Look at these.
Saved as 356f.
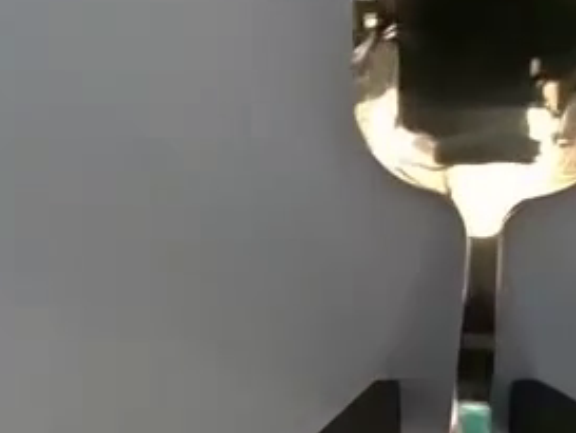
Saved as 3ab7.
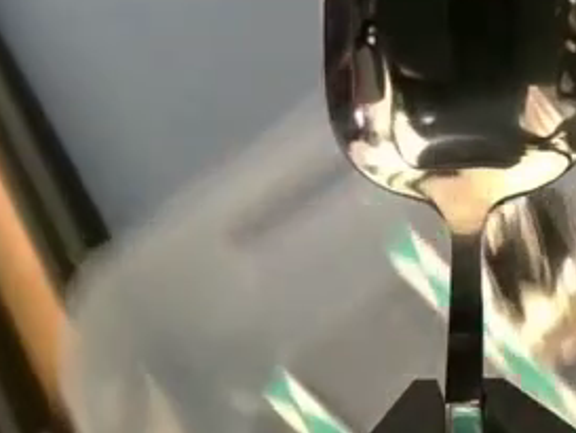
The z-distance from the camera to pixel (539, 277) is 7.7 inches.
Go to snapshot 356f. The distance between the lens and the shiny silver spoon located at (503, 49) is 3.3 inches.
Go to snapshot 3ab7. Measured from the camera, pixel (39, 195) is 11.3 inches away.
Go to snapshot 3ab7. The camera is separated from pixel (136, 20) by 12.3 inches.
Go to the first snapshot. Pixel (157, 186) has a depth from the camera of 4.1 inches.
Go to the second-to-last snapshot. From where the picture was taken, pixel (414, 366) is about 4.1 inches away.
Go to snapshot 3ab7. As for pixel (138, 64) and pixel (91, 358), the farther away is pixel (138, 64).
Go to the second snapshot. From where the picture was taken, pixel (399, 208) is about 9.1 inches away.
